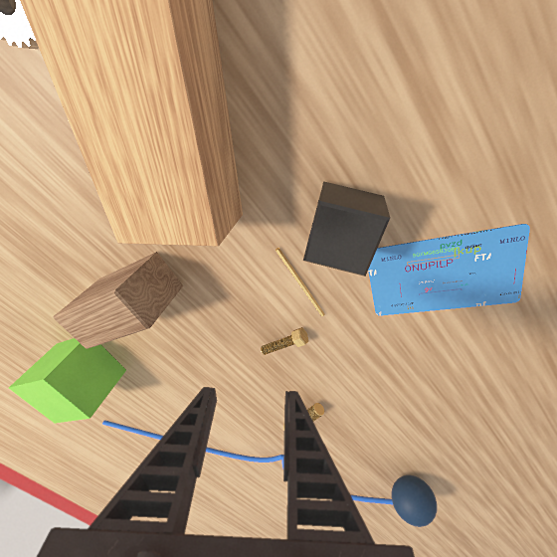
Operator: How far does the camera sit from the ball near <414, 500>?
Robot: 29.2 centimetres
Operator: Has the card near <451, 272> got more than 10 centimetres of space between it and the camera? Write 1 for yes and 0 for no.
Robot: 1
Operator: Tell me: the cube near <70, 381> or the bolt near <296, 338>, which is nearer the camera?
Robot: the bolt
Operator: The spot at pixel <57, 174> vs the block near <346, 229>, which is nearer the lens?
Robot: the block near <346, 229>
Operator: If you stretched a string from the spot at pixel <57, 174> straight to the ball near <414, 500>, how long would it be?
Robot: 41.0 centimetres
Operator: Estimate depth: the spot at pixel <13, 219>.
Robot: 23.1 centimetres
